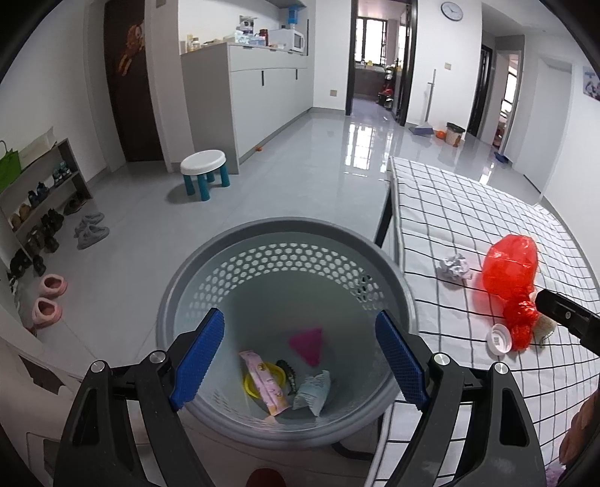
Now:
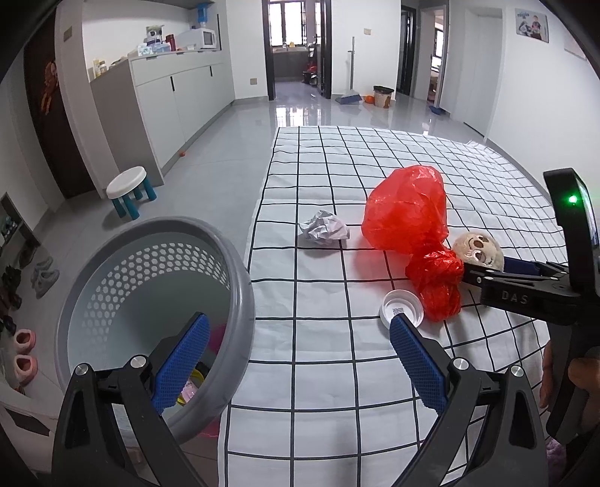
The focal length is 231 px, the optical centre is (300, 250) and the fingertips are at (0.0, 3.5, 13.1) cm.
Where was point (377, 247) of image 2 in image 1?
[488, 290]
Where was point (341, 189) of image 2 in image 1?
[457, 235]
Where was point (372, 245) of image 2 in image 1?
[484, 288]
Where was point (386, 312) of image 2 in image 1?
[492, 339]
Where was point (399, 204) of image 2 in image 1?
[511, 262]
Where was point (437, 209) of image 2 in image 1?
[533, 271]
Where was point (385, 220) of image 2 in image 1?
[500, 271]
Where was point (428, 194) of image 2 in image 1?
[532, 260]
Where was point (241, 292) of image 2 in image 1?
[413, 309]
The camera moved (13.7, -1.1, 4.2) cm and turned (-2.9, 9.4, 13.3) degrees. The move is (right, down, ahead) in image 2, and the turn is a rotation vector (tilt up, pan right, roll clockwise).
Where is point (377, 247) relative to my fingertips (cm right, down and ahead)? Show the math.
Match in image 1: (488, 290)
Lens distortion: too large to triangulate
Depth by eye ≈ 22.6 cm
Right of the camera ≈ 7.9 cm
Down from the camera ≈ -0.4 cm
From the fingertips = (right, down, depth) - fingertips = (7.9, -0.4, 22.6) - (0.0, 3.5, 13.1) = (7.9, -3.9, 9.5) cm
Would the fingertips close on that exact spot? no
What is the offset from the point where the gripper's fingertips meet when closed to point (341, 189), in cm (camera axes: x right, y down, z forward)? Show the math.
Match in image 1: (457, 235)
Lens distortion: too large to triangulate
Depth by eye ≈ 31.6 cm
Right of the camera ≈ 5.7 cm
Down from the camera ≈ -8.7 cm
From the fingertips = (right, down, depth) - fingertips = (5.7, -8.7, 31.6) - (0.0, 3.5, 13.1) = (5.7, -12.2, 18.5) cm
Would the fingertips close on that exact spot? no
